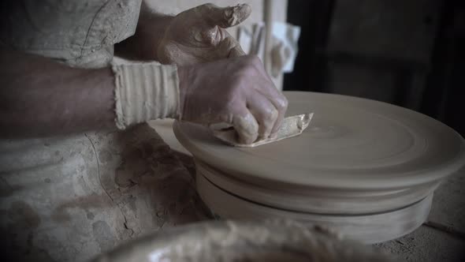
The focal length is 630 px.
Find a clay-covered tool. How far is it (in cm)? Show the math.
Position in the image: (281, 133)
Edges: (217, 137), (309, 123)
Span in the image = √((309 - 217)² + (137 - 123)²) = 93 px
Real span ≈ 12.0 cm
Distance = focal length × real span / span in the image = 630 × 12.0 / 93 = 81.3 cm
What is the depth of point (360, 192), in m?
0.685
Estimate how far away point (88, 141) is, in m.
0.794
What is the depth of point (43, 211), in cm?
73.4
